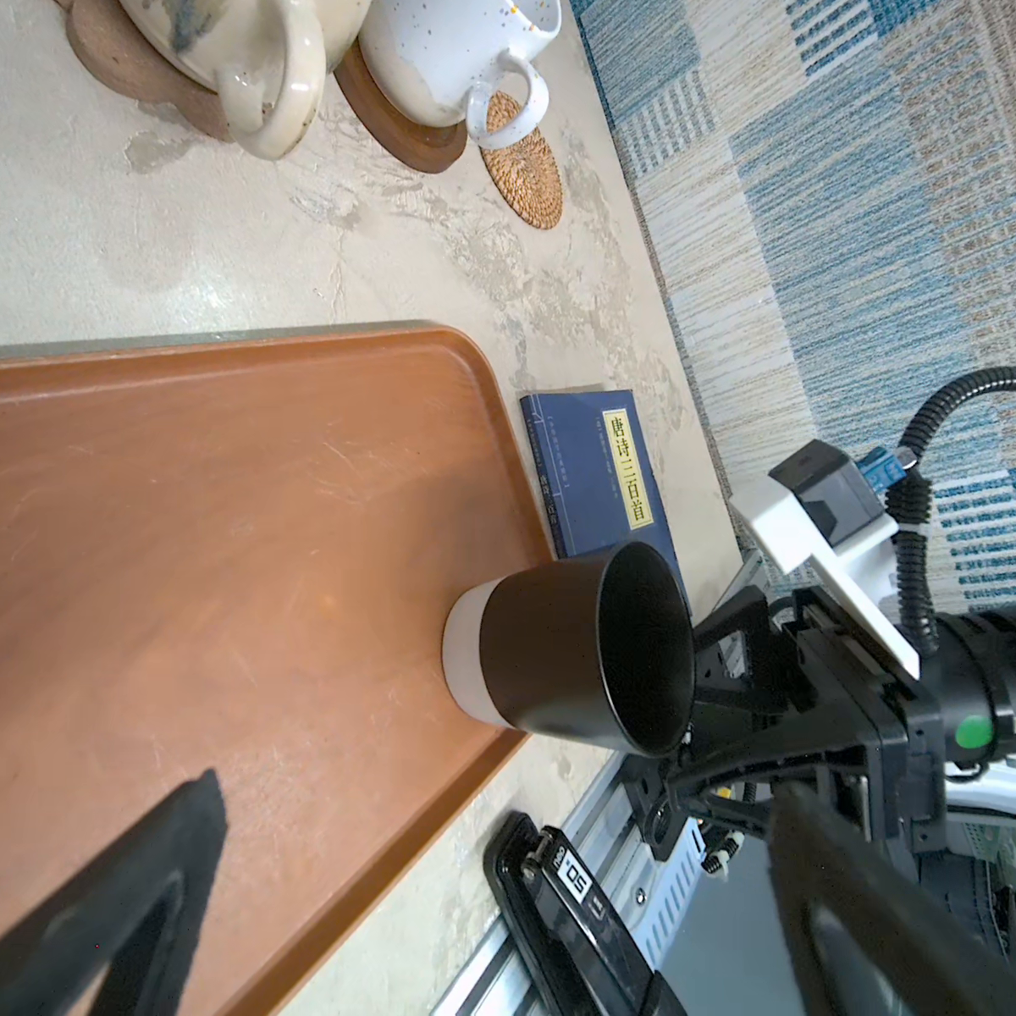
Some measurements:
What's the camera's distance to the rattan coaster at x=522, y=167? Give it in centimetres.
about 46.4 centimetres

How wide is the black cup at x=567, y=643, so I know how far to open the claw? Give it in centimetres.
about 7.9 centimetres

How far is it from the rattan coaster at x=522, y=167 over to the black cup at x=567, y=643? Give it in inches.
about 15.1 inches

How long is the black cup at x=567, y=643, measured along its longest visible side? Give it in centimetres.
about 12.3 centimetres

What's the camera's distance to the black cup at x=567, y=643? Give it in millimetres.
about 232 millimetres

